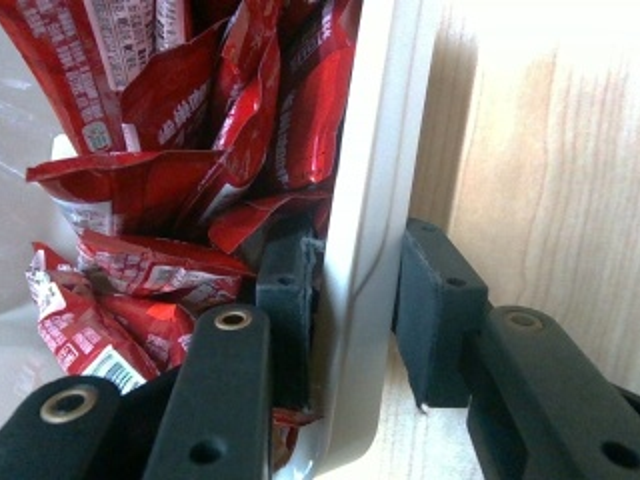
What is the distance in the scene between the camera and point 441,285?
7.2cm

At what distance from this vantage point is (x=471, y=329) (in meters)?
0.072

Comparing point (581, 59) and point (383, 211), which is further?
point (581, 59)

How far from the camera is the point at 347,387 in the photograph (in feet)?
0.271

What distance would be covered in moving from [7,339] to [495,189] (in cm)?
16.2

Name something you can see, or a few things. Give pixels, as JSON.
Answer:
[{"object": "red packets", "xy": [219, 121]}]

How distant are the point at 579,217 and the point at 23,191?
6.99 inches

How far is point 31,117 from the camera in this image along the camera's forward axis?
0.154 metres

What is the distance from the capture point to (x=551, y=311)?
10.6 cm

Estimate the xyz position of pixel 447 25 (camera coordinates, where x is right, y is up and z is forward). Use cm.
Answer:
(3.9, 6.7, 13.4)

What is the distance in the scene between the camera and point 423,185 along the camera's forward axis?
5.38 inches

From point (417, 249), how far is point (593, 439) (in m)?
0.042

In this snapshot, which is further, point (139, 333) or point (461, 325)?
point (139, 333)

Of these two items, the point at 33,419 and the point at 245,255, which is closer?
the point at 33,419

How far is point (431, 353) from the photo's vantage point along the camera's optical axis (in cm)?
7.4

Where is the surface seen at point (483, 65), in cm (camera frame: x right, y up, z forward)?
(4.7, 5.0, 12.4)

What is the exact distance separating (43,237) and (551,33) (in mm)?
177

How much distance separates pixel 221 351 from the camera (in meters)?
0.064
